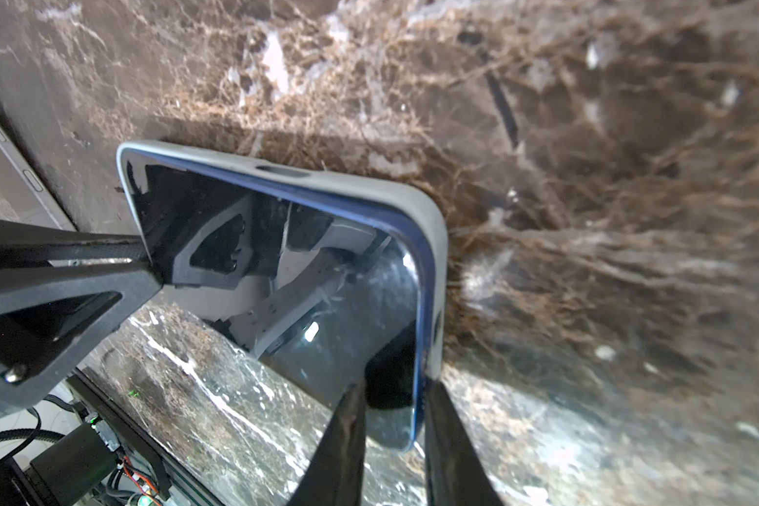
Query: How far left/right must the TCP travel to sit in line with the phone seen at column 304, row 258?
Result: Left 2.6 centimetres
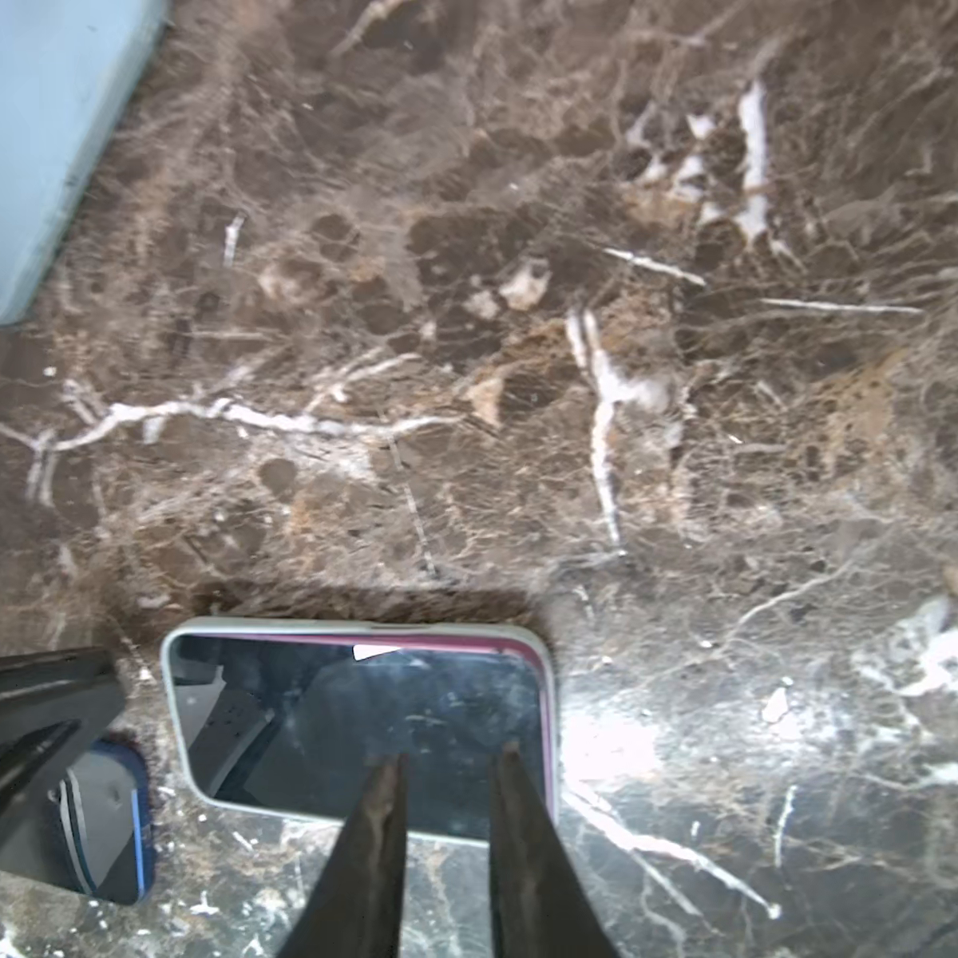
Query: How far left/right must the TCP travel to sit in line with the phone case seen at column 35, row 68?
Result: Left 15.7 centimetres
